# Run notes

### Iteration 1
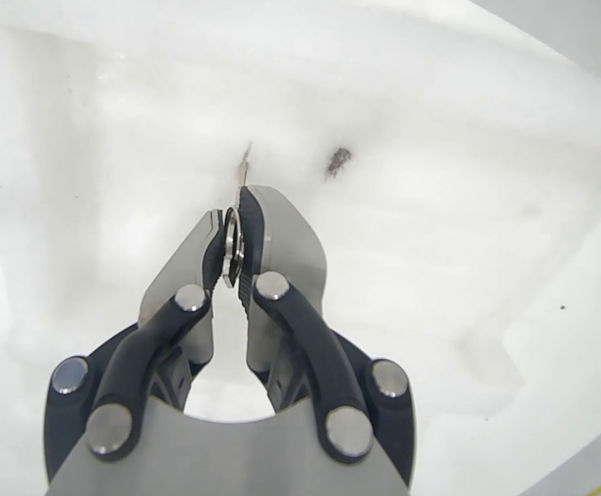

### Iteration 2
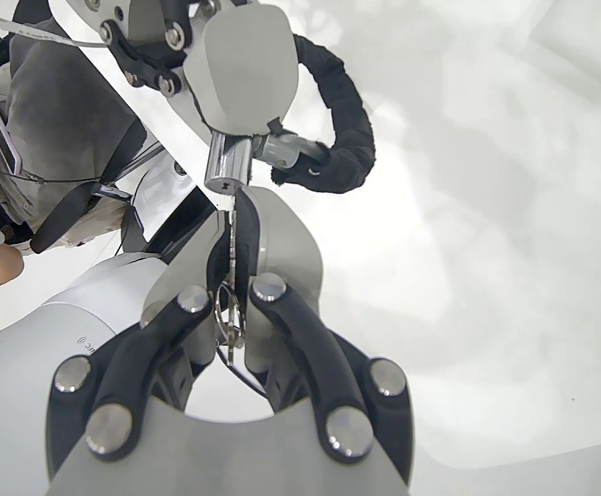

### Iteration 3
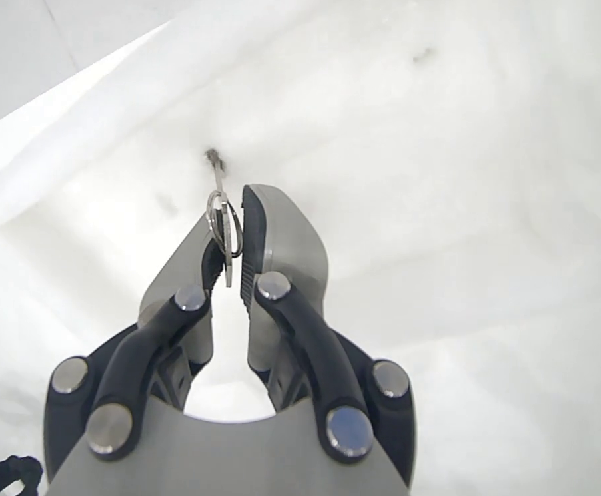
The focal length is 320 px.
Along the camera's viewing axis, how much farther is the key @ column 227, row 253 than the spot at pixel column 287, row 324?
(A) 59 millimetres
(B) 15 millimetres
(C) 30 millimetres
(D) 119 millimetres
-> (C) 30 millimetres
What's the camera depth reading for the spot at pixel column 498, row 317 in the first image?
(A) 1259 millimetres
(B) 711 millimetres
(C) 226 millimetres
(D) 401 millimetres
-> (C) 226 millimetres
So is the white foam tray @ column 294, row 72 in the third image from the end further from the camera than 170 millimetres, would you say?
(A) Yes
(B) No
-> (B) No
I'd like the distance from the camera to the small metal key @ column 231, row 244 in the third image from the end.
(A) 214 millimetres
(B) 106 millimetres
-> (B) 106 millimetres
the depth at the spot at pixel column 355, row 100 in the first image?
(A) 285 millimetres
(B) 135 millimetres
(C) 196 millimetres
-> (B) 135 millimetres
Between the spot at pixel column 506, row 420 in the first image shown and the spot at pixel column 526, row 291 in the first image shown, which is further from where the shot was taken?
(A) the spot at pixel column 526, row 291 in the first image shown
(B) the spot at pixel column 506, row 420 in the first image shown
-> (B) the spot at pixel column 506, row 420 in the first image shown
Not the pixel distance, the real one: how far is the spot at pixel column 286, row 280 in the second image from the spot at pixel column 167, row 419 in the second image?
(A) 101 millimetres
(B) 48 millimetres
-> (B) 48 millimetres
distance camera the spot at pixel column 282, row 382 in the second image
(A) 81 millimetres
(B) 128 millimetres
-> (A) 81 millimetres
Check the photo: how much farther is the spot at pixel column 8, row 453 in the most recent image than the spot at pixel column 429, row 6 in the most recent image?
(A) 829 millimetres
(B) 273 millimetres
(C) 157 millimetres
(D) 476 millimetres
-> (B) 273 millimetres
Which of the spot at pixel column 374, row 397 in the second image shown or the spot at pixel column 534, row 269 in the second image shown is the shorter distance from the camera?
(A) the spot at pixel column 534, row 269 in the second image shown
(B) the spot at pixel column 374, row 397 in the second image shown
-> (B) the spot at pixel column 374, row 397 in the second image shown
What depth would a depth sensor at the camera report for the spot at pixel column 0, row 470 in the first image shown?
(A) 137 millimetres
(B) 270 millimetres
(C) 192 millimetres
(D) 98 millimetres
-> (B) 270 millimetres
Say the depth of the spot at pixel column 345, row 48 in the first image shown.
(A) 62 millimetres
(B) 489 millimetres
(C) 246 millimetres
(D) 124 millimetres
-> (D) 124 millimetres
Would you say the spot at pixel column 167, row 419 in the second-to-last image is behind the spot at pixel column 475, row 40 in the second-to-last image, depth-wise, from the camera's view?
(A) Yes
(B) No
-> (B) No
